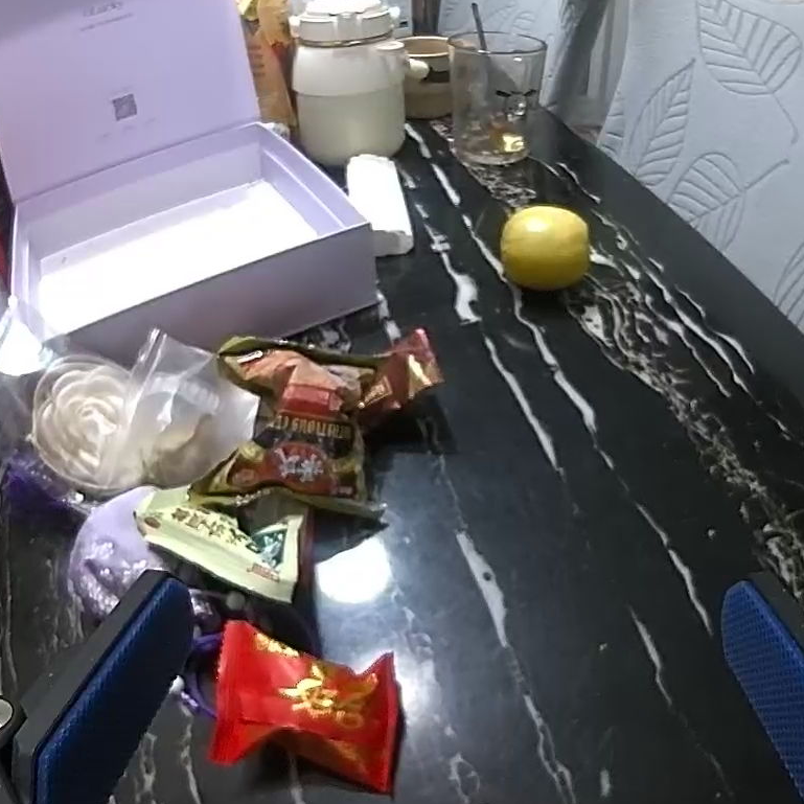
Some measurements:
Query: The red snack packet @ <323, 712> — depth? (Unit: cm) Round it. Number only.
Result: 19
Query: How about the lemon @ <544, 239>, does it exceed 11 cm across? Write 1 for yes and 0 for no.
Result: 0
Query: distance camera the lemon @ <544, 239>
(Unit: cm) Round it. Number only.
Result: 38
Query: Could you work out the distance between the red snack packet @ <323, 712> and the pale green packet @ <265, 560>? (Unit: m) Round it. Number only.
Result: 0.06
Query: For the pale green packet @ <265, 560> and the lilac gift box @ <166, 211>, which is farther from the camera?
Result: lilac gift box
